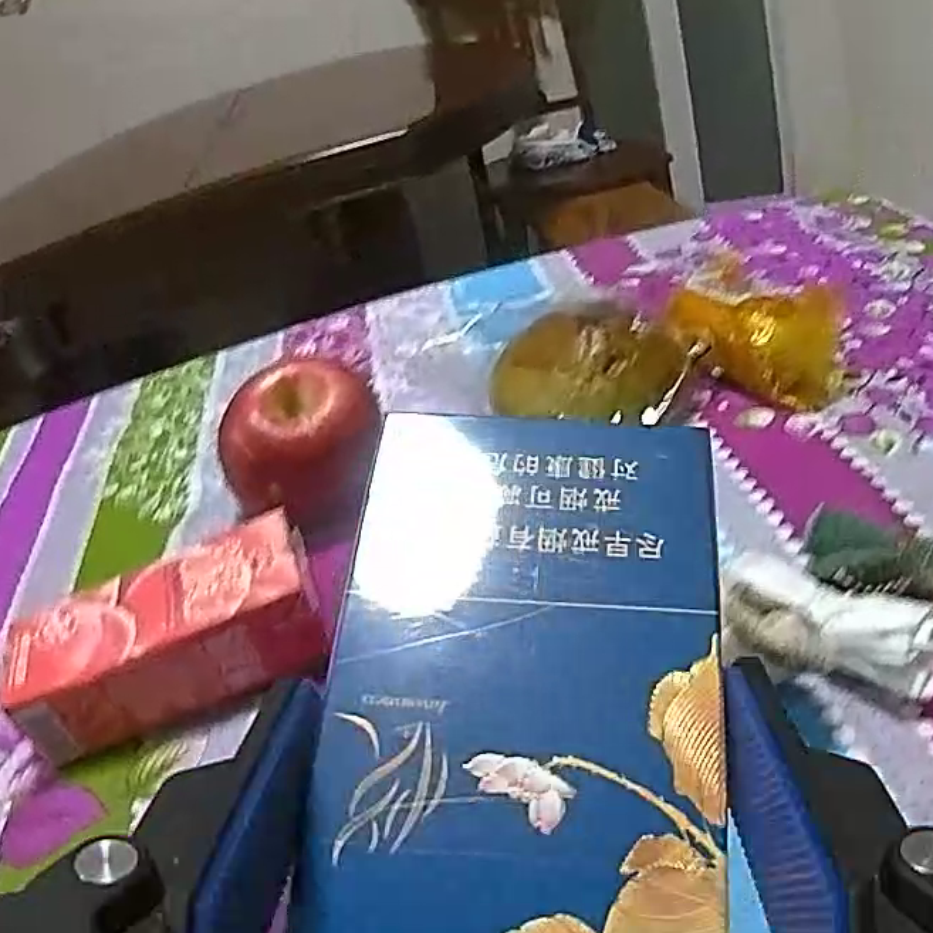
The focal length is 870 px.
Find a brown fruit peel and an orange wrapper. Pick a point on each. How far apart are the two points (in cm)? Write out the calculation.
Brown fruit peel: at (587, 365), depth ~ 40.0 cm
Orange wrapper: at (764, 344), depth ~ 40.2 cm
Difference across the image ~ 8.6 cm
Depth difference = 40.2 - 40.0 = 0.2 cm
Straight-line distance = sqrt(difference across the image**2 + depth difference**2) = sqrt(8.6**2 + 0.2**2) = 8.6 cm
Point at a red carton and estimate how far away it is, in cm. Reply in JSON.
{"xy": [161, 649], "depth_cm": 29.2}
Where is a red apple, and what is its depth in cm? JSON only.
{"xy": [296, 422], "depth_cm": 37.1}
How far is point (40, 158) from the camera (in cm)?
193.5
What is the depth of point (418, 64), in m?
1.61
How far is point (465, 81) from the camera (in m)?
1.32
